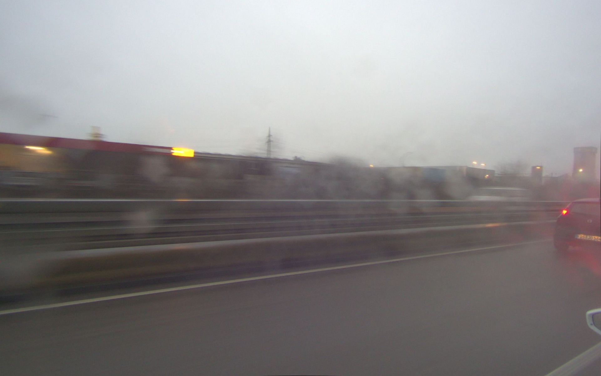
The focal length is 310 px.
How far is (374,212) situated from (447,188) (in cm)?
2782

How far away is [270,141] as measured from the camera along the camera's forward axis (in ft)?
82.6

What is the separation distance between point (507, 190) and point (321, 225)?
73.3 ft

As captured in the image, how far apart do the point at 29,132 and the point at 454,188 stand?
43388mm

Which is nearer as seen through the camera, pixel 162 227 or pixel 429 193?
pixel 162 227

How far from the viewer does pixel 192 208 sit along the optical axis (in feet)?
18.8

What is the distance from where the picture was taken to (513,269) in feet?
18.8

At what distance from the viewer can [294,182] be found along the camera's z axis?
2325cm

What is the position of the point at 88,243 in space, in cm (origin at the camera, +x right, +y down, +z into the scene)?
(-330, 79, 475)

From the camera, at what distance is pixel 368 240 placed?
322 inches

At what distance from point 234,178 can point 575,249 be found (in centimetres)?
1872

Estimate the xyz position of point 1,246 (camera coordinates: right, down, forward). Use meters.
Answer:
(-4.18, 0.74, 4.28)

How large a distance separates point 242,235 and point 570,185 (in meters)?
7.18

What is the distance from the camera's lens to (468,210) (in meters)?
11.1

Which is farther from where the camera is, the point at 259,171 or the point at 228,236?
the point at 259,171

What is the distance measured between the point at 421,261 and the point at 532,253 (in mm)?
3239

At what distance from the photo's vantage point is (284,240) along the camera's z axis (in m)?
7.61

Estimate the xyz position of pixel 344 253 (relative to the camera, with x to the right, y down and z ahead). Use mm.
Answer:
(954, 1399, 7037)

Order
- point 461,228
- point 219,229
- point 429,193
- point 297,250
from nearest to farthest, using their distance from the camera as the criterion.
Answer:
1. point 219,229
2. point 297,250
3. point 461,228
4. point 429,193

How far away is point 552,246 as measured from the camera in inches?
273

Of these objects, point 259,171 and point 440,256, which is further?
point 259,171

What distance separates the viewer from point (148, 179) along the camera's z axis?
58.7 feet

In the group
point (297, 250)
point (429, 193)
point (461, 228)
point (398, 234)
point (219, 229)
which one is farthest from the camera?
point (429, 193)
